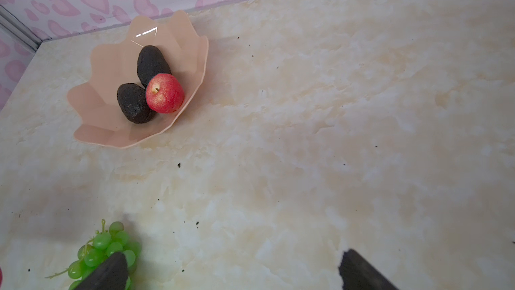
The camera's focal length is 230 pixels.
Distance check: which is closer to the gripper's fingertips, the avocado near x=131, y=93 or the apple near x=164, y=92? apple
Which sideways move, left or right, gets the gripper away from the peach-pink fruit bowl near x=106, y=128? right
